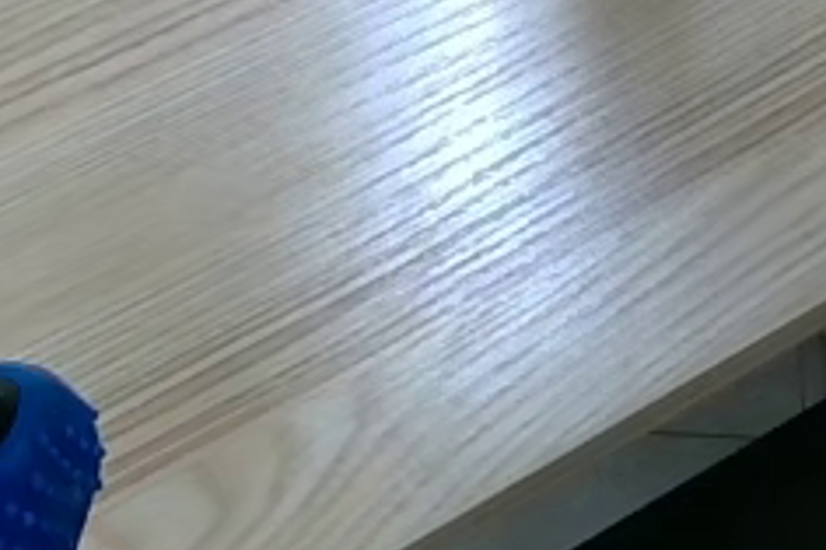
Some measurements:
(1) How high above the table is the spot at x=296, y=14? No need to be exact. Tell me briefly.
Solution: It's 0 millimeters up.
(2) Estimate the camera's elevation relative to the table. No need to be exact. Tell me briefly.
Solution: It's 243 millimeters up.
